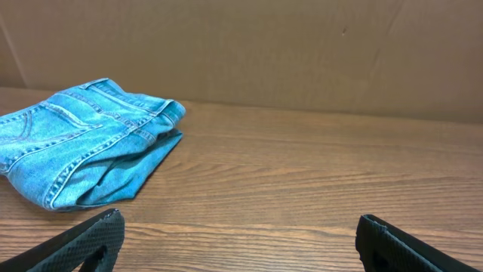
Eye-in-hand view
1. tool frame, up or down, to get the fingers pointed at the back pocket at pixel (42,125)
down
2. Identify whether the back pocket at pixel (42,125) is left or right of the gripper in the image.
left
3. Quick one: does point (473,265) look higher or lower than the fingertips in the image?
lower
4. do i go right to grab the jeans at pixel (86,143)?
no
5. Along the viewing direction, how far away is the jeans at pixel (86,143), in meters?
around 0.309 meters
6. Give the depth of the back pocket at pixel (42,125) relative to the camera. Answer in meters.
around 0.350 meters
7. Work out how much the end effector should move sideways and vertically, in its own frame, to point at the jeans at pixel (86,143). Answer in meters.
0.198 meters left and 0.071 meters down
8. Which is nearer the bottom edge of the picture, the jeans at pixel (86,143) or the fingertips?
the fingertips
